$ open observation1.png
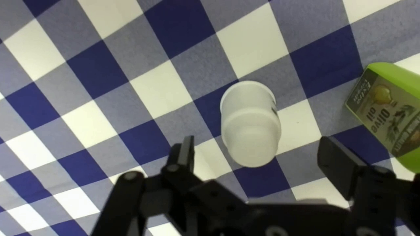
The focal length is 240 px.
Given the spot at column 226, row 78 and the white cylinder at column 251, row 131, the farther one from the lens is the spot at column 226, row 78.
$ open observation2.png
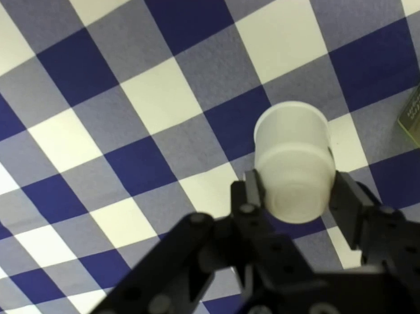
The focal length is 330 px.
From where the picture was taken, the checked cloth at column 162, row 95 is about 22.8 centimeters away.
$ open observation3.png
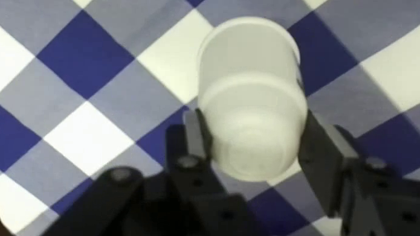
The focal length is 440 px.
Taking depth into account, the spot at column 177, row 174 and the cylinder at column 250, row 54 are 6.6 centimeters apart.
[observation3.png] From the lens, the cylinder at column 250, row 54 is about 17.0 centimeters away.
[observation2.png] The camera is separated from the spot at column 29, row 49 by 23.4 centimeters.
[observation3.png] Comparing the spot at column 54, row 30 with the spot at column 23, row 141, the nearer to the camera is the spot at column 54, row 30.
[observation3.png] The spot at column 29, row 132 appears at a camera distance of 28.5 centimeters.
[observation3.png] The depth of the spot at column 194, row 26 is 24.6 centimeters.
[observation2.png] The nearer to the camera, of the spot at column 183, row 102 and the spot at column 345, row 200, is the spot at column 345, row 200.
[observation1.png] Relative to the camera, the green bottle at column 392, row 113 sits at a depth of 13.5 centimeters.
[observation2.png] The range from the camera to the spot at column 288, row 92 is 21.0 centimeters.
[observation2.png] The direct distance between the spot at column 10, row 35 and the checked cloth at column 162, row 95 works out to 10.9 centimeters.
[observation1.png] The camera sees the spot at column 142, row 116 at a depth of 23.1 centimeters.
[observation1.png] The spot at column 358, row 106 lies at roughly 17.3 centimeters from the camera.
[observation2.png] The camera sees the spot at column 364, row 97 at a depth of 20.1 centimeters.
